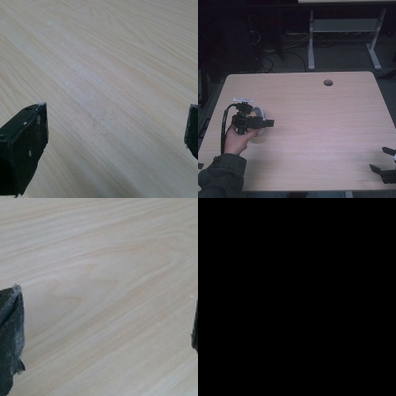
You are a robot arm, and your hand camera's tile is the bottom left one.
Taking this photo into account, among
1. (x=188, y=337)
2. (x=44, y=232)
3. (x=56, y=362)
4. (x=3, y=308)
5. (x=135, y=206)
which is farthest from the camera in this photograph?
(x=135, y=206)

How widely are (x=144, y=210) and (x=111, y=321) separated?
14.0cm

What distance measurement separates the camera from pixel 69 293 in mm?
226

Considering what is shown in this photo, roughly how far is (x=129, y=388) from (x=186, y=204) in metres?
0.24

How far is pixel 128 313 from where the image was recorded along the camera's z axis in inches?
9.67

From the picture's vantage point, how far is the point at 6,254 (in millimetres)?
215

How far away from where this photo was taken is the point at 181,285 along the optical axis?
11.32 inches

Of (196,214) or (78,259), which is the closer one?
(78,259)

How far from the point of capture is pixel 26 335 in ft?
0.65

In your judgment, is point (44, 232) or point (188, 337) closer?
point (44, 232)

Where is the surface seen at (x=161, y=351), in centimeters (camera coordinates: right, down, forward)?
(5.2, 4.6, 24.6)

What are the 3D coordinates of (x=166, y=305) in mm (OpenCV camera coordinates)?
(63, 8, 269)

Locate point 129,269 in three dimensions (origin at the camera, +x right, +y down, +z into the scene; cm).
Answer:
(2.8, -2.5, 26.5)

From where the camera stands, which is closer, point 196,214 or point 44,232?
point 44,232

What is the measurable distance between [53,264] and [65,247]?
0.02 m

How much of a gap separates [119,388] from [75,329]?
0.06 m

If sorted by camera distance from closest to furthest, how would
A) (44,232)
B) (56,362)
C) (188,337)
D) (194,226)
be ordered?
1. (56,362)
2. (44,232)
3. (188,337)
4. (194,226)

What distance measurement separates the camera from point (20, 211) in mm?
235

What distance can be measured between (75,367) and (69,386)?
0.01 meters

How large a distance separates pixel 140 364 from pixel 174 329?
0.05 meters

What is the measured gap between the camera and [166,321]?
0.26 meters

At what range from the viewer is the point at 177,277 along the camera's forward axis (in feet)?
0.95

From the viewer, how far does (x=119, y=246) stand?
0.27 metres
